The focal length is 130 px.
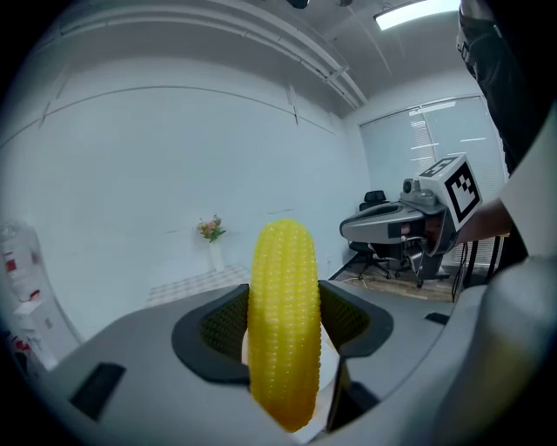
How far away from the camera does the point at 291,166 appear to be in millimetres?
1172

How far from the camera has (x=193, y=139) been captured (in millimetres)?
670

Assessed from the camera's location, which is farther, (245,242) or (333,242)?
(333,242)

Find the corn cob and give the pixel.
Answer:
(284, 305)

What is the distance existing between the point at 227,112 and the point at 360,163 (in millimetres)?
2095

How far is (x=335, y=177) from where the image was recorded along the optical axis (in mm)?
1641

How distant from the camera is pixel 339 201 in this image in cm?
169.6

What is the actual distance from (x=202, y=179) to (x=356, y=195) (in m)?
2.270

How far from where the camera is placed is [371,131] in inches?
63.84

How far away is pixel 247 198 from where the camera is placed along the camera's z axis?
3.039 feet

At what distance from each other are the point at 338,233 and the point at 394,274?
3.142 feet

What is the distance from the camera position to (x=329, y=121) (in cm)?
163.7

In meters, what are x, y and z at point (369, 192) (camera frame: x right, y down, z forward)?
(1.438, -0.501, 1.823)

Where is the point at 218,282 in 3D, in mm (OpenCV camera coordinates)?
(-317, 314, 630)

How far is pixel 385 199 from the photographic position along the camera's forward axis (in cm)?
163.5

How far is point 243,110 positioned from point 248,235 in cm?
101.7

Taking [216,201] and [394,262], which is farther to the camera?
[394,262]

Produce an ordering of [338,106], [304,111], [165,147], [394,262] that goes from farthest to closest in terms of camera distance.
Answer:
[338,106], [394,262], [304,111], [165,147]
